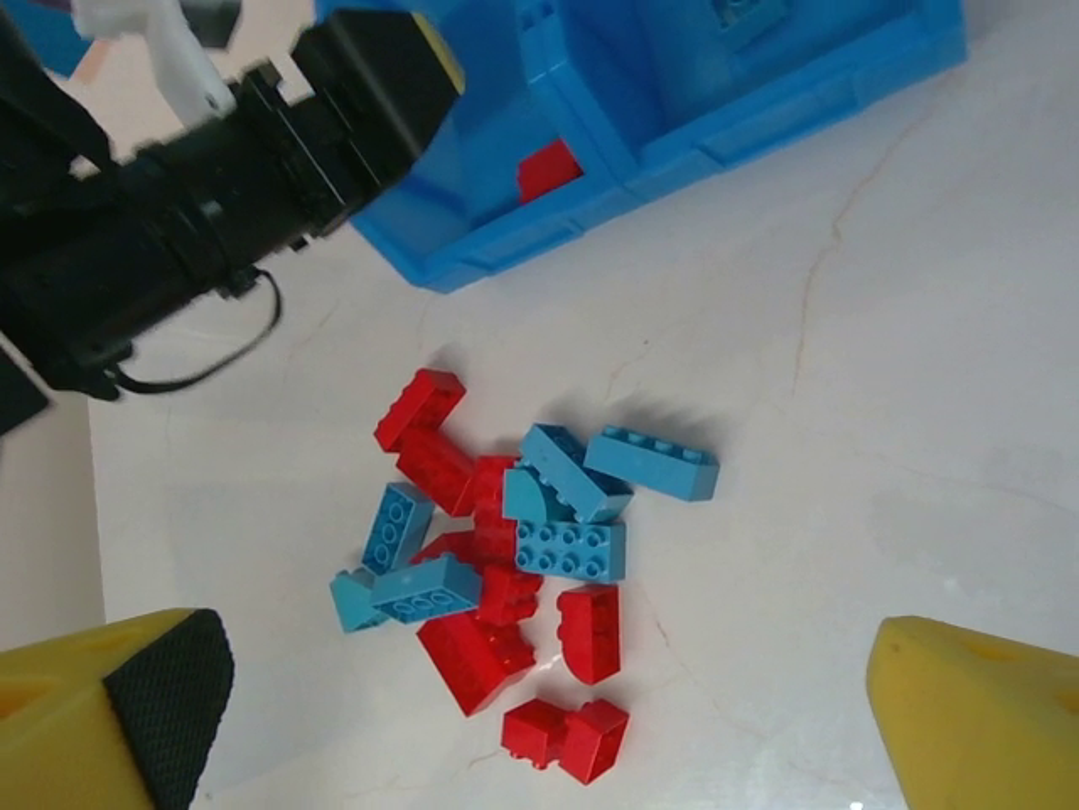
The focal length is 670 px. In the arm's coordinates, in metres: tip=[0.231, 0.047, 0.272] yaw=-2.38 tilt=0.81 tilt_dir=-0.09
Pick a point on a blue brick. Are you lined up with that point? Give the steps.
Blue brick: pixel (676, 471)
Where the gripper would land if it went straight down: (861, 528)
Gap right in the image ≈ -0.079 m
Gap up in the image ≈ 0.026 m
Image right, in the arm's axes = (cos(yaw), sin(yaw)) = (cos(-2.38), sin(-2.38)) = (-0.724, -0.690)
Image up, in the arm's axes = (-sin(yaw), cos(yaw)) = (0.690, -0.724)
Move = gap right × image right + gap up × image up = -0.079 × (-0.724, -0.690) + 0.026 × (0.690, -0.724) = (0.075, 0.036) m
New position = tip + move = (0.231, 0.047) + (0.075, 0.036) = (0.306, 0.083) m
Length of the move = √(0.075² + 0.036²) = 0.083 m
Lined up (within 0.02 m)? 0.083 ≥ 0.02, so no
